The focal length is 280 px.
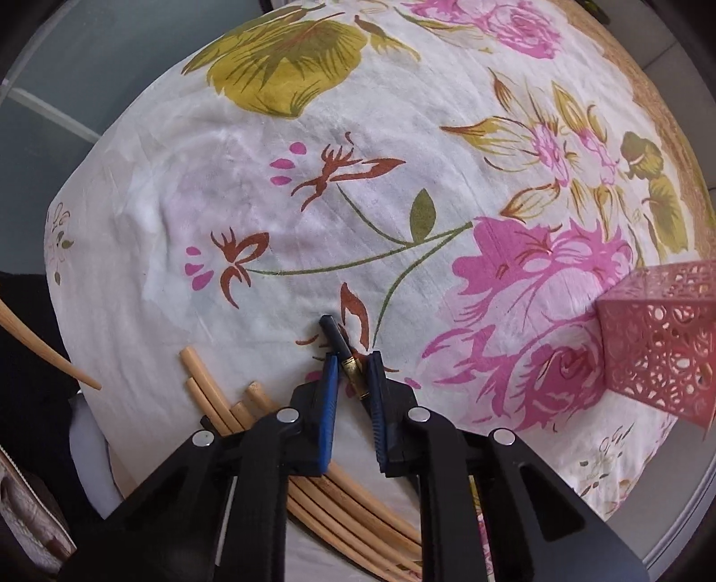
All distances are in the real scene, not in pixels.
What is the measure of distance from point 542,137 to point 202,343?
23.3cm

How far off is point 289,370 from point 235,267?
0.056 meters

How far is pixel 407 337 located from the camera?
12.4 cm

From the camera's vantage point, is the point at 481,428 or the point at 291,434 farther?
the point at 481,428

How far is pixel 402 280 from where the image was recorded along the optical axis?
0.124 meters

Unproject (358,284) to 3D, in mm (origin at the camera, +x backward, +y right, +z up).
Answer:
(-124, 3, 5)

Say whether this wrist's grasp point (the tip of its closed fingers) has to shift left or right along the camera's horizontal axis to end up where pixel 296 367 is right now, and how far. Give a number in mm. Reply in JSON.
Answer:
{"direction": "left", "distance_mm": 27}

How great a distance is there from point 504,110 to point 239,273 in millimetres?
180

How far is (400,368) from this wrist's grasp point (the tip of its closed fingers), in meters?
0.022

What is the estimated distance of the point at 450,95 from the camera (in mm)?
122

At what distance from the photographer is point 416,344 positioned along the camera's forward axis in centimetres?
12.4

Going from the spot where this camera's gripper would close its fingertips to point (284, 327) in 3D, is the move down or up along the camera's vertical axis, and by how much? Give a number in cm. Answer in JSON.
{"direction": "up", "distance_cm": 2.2}

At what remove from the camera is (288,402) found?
0.124m

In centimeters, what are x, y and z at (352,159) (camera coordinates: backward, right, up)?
(-12.3, 0.0, 6.7)

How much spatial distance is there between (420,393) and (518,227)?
9.9 centimetres

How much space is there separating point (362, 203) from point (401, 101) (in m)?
0.068

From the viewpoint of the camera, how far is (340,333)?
0.404 feet

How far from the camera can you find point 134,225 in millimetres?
123

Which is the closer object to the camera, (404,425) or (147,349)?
(404,425)

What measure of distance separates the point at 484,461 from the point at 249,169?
0.514 feet

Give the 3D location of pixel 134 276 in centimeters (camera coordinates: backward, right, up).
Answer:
(-12.4, -12.7, 1.1)

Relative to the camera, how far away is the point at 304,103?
0.121 metres

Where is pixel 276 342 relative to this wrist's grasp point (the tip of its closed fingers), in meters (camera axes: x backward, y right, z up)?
(0.005, -0.037, 0.015)

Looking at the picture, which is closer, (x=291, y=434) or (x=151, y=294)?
(x=291, y=434)

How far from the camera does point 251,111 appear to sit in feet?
0.396
